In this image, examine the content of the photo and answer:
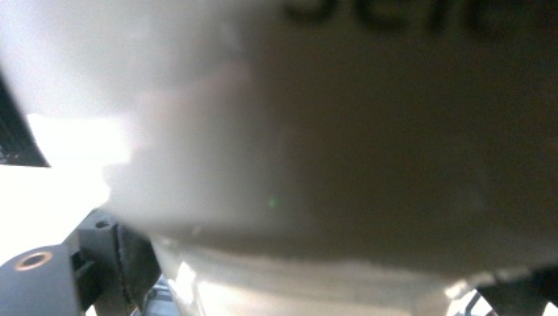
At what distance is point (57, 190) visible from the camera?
0.318 m

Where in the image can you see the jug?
(342,132)

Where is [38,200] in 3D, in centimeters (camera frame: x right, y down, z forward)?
(-25.7, 4.6, 30.4)

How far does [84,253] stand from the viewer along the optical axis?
6.8cm

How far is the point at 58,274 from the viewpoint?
0.192 feet

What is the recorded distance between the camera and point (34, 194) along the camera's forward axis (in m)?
0.312

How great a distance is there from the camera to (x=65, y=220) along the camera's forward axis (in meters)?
0.281

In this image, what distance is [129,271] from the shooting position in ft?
0.235

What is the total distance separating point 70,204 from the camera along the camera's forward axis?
0.981ft

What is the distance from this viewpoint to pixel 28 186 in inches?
12.69

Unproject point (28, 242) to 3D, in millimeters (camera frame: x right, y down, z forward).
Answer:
(-229, 78, 260)
